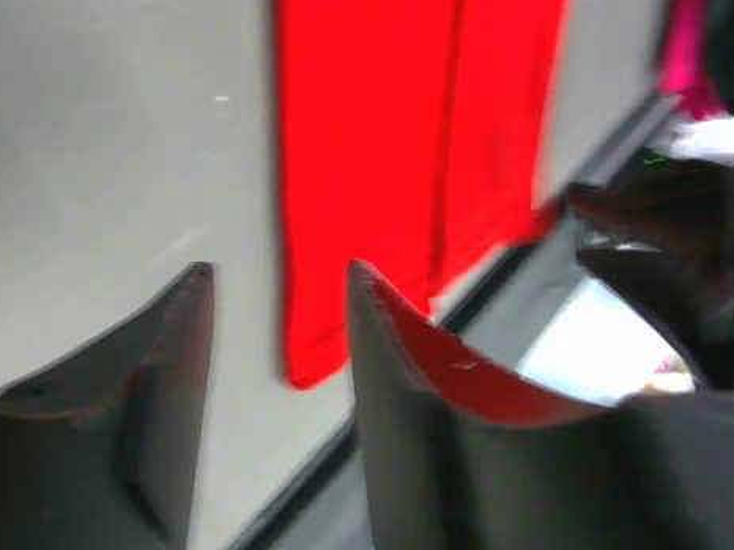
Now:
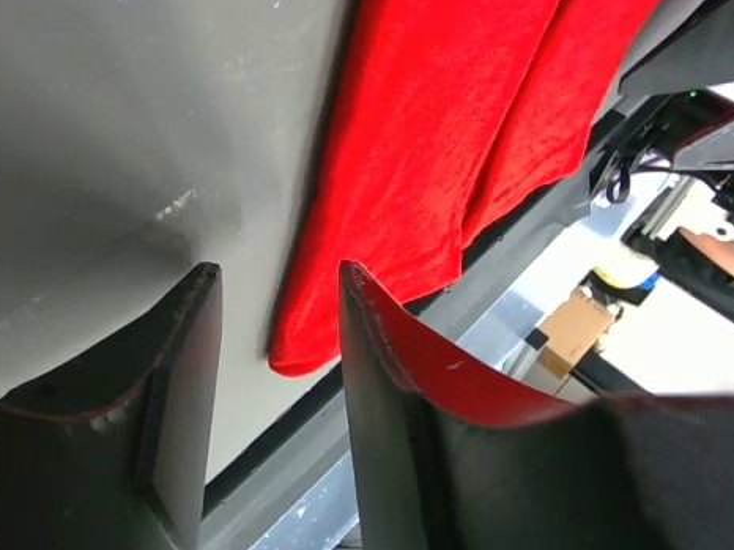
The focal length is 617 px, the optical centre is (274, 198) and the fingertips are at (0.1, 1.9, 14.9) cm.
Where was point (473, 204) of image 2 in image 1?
[435, 255]
